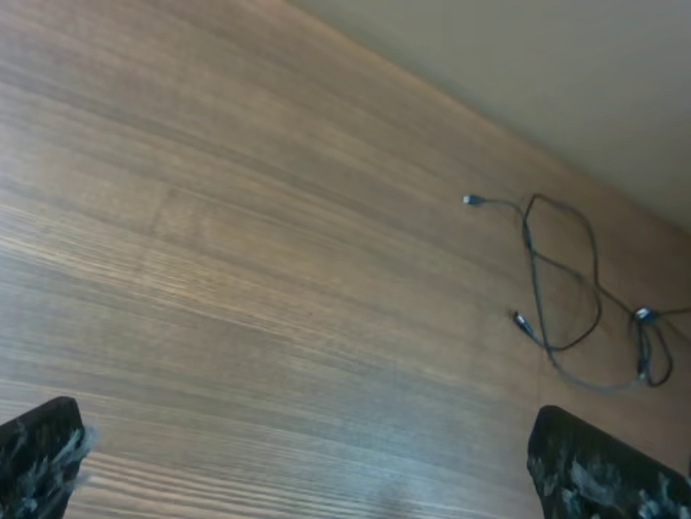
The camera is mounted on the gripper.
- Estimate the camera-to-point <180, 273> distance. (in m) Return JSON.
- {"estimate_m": 0.393}
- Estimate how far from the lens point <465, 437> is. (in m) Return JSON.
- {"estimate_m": 0.499}
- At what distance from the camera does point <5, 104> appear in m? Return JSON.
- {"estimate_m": 0.356}
